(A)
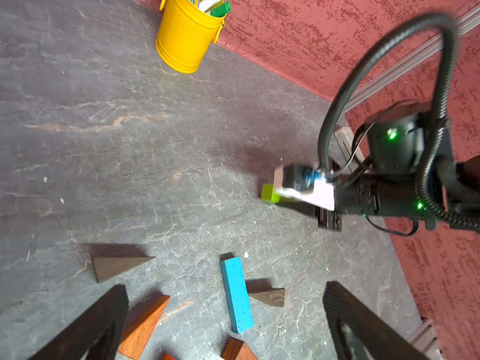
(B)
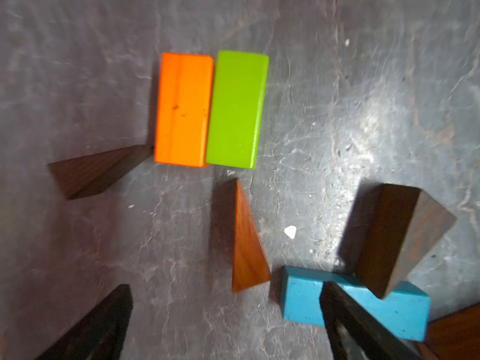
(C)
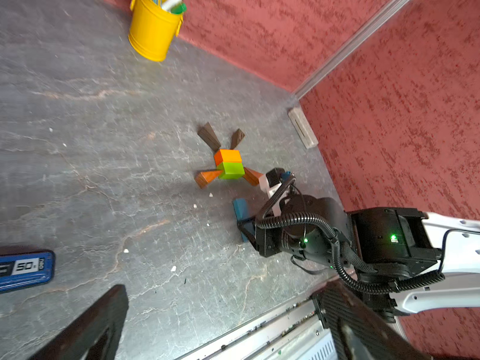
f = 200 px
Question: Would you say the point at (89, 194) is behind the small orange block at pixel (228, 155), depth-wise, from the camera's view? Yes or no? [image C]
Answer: No

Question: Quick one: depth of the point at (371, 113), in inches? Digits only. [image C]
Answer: 31

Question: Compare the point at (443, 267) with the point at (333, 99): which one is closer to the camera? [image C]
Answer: point at (443, 267)

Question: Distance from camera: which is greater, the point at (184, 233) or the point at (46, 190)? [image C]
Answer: point at (184, 233)

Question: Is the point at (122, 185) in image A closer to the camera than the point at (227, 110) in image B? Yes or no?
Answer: No

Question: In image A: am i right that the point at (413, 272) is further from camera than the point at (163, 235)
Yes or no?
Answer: Yes

